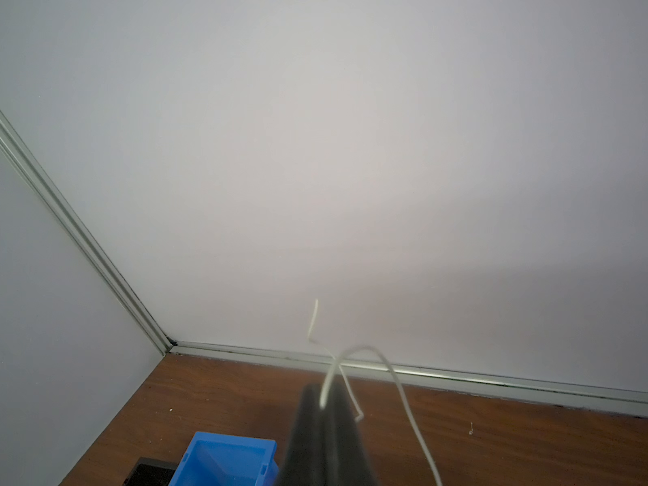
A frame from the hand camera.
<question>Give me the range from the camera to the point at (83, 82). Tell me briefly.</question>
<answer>About 42.1 cm.</answer>
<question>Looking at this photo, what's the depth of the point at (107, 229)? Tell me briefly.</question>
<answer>Depth: 60.7 cm.</answer>
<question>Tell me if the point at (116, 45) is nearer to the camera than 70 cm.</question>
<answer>Yep.</answer>
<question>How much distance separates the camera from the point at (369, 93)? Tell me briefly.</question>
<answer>About 32.8 cm from the camera.</answer>
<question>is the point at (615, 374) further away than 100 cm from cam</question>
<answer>Nope.</answer>
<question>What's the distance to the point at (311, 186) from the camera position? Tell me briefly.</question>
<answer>Around 41.0 cm.</answer>
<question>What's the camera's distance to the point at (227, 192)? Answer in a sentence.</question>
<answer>I'd say 45.7 cm.</answer>
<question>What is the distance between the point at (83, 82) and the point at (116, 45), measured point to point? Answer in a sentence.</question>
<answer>My estimate is 10.3 cm.</answer>
